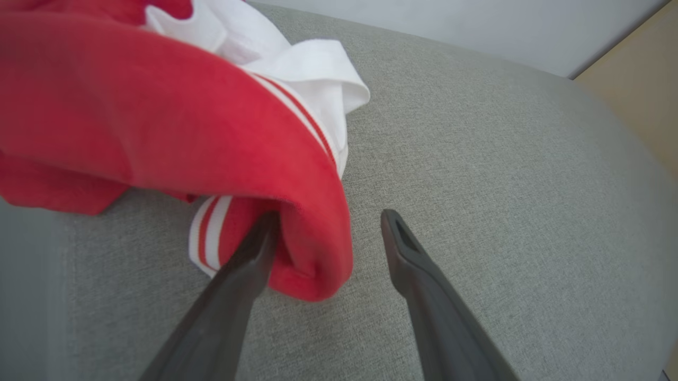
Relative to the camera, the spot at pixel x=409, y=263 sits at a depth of 3.1 inches.
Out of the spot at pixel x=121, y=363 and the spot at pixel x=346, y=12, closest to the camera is the spot at pixel x=121, y=363.
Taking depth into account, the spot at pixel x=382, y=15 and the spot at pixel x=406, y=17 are 1.8 inches apart.
